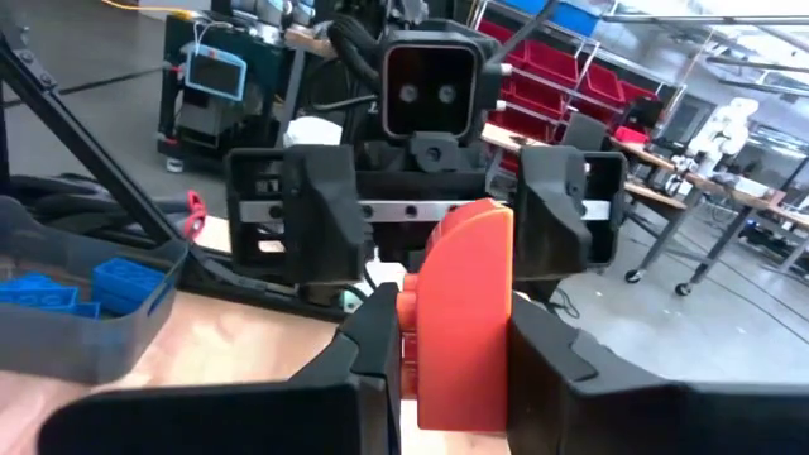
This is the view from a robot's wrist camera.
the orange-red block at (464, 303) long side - 4.7 centimeters.
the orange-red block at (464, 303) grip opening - 2.3 centimeters.
